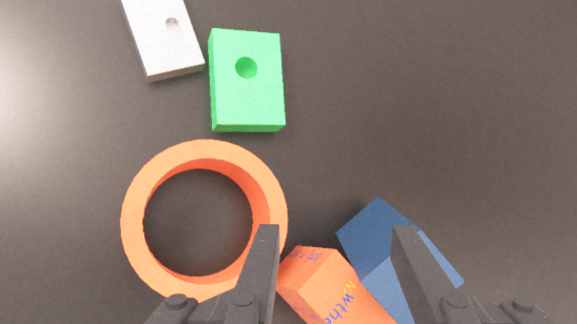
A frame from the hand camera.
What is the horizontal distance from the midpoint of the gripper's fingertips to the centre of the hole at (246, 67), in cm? 11.9
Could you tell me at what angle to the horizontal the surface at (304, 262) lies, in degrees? 90
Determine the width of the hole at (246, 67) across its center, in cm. 1.7
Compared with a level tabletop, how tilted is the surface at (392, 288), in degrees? 22
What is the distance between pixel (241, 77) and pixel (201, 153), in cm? 8.3
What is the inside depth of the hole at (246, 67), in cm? 1.5
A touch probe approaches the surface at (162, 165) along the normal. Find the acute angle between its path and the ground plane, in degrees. 89
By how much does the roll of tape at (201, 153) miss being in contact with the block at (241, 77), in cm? 1.7
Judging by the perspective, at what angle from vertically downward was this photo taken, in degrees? 20
